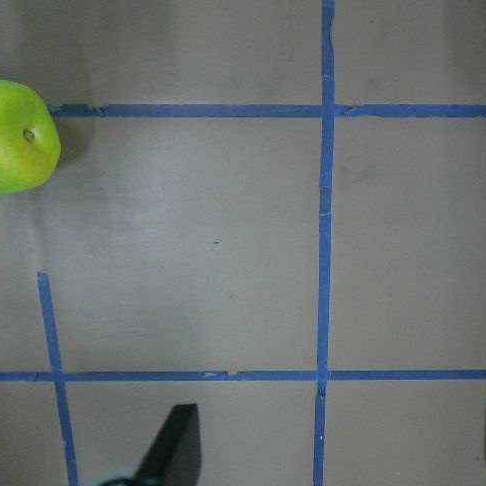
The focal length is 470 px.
Query: Relative to my gripper, is the apple on the left or the right?
Result: left
Query: How much does the wrist need to advance for the fingertips to be even with the apple? Round it. Spell it out.
Result: seven inches
